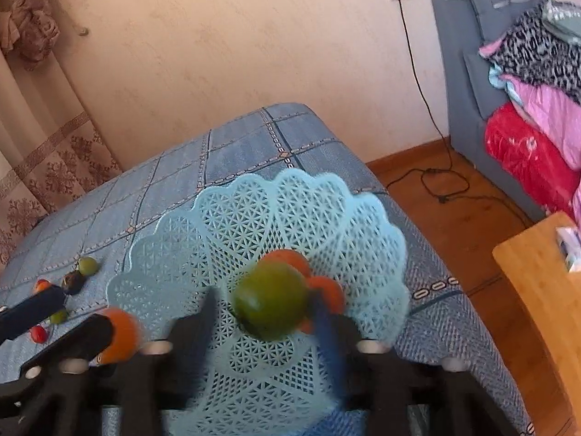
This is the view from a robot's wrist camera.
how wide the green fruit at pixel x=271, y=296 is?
Roughly 3.0 cm
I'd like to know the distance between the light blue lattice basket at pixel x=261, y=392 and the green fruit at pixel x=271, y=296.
Roughly 8.8 cm
